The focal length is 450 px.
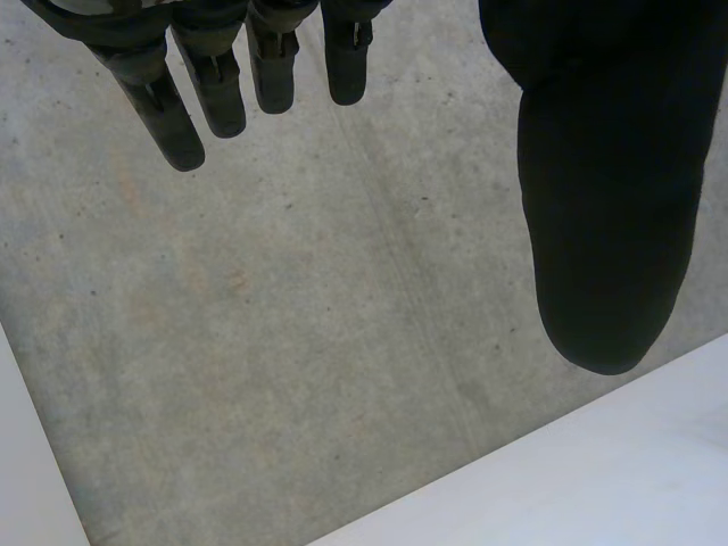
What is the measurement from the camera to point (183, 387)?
0.658 m

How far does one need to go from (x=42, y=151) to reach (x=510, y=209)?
725mm

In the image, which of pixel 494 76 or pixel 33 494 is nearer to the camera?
pixel 33 494

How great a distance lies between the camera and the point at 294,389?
26.89 inches

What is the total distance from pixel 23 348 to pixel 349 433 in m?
0.487

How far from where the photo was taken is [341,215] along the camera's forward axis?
70.8 cm

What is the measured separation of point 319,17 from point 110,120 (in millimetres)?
363

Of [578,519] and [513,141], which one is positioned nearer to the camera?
[578,519]

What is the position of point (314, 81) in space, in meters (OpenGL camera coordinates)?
(-0.081, 0.312, -0.709)

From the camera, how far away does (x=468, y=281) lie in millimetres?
737

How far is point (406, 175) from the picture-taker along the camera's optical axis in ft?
2.389

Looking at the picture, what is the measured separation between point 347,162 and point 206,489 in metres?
0.543

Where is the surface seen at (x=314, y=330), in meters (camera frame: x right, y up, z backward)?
(-0.078, -0.083, -0.692)

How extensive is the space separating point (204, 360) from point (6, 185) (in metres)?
0.374

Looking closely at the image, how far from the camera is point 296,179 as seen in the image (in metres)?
0.699

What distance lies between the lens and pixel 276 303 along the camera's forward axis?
685mm

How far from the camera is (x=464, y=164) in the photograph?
0.745 m

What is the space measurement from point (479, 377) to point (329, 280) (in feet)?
0.961

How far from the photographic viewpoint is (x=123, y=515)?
25.08 inches

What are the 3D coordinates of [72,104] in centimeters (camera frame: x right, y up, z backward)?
(-43.0, 25.4, -64.9)
